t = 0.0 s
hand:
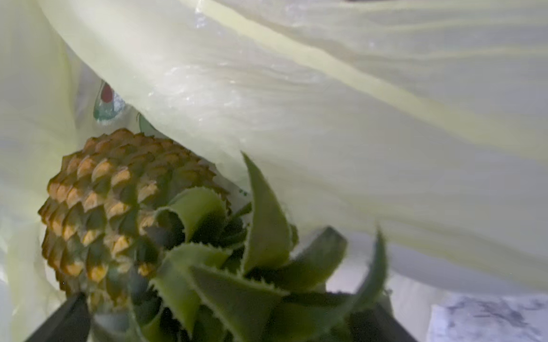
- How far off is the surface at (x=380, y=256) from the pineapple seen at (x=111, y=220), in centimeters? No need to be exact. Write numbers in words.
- ten centimetres
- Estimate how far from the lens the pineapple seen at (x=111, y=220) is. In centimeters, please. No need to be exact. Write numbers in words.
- thirteen centimetres
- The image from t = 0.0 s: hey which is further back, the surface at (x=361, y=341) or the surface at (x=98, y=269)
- the surface at (x=98, y=269)
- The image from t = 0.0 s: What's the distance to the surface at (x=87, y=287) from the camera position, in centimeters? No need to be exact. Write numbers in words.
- thirteen centimetres
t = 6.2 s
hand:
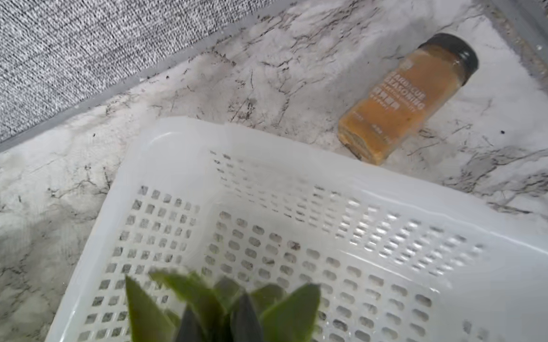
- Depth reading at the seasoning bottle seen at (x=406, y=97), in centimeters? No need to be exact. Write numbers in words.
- twenty-six centimetres
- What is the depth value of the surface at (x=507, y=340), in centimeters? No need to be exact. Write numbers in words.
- twenty-three centimetres
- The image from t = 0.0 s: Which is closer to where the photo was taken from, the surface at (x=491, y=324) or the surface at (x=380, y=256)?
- the surface at (x=380, y=256)
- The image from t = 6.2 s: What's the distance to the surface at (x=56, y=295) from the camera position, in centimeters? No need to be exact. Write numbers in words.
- thirty centimetres
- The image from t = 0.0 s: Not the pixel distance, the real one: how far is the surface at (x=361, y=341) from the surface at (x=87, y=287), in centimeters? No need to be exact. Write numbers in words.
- ten centimetres
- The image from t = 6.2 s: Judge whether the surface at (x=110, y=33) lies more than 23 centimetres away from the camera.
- yes
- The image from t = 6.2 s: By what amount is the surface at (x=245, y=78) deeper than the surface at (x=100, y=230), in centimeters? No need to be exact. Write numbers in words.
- thirteen centimetres
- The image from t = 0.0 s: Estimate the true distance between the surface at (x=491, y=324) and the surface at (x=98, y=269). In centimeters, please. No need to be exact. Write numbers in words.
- eighteen centimetres
